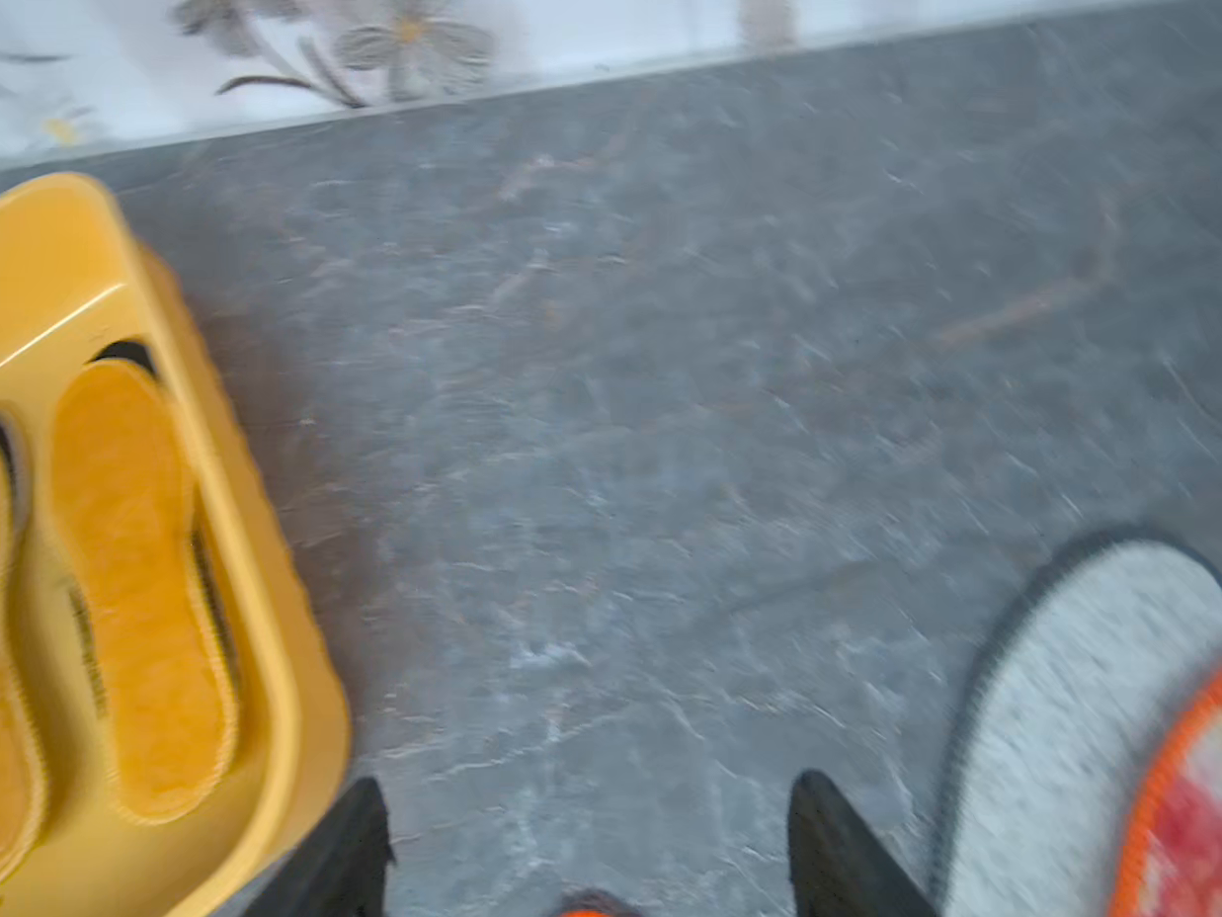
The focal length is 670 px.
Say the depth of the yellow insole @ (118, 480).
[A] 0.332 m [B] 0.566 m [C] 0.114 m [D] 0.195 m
[A] 0.332 m
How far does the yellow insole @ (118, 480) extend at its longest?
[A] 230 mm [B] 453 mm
[A] 230 mm
